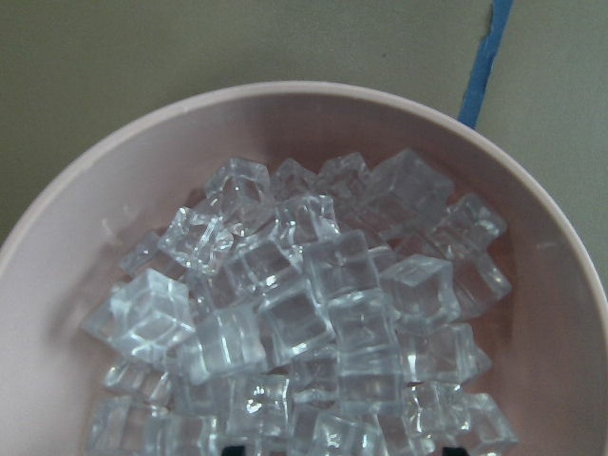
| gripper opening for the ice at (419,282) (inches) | 0.9 |
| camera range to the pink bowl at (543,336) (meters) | 0.159 |
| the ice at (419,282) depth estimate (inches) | 6.7 |
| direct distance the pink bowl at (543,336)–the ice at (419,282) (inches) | 1.9 |
